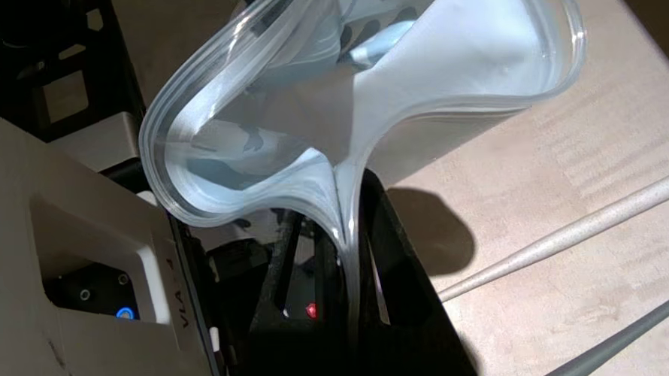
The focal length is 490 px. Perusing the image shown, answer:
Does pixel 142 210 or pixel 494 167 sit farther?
pixel 142 210

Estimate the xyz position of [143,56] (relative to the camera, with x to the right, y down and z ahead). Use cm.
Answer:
(-53.2, -36.7, 131.6)

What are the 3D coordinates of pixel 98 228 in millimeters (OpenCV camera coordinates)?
(-154, 26, 307)

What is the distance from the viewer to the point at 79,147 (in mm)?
445

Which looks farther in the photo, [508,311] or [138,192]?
[138,192]

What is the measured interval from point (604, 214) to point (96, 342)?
10.69 inches

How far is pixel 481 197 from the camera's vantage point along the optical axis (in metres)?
0.28

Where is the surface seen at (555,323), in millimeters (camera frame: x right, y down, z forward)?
(110, 68, 255)

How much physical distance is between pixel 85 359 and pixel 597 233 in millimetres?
268

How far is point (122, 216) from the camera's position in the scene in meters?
0.34

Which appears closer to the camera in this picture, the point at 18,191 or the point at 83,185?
the point at 18,191

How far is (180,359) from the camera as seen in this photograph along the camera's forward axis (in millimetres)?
345

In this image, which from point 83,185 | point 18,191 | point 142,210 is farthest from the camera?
point 142,210

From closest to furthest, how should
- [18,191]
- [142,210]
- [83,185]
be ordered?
[18,191], [83,185], [142,210]

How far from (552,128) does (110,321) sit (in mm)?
275

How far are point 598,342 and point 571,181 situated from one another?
0.274ft

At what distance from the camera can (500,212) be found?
10.88 inches

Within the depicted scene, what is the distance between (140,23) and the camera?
135.6 cm

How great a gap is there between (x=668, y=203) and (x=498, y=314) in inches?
4.08

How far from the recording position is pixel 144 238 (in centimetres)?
36.8

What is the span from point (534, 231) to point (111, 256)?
288mm

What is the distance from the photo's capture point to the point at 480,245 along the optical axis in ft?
0.89

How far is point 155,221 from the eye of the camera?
0.40 metres
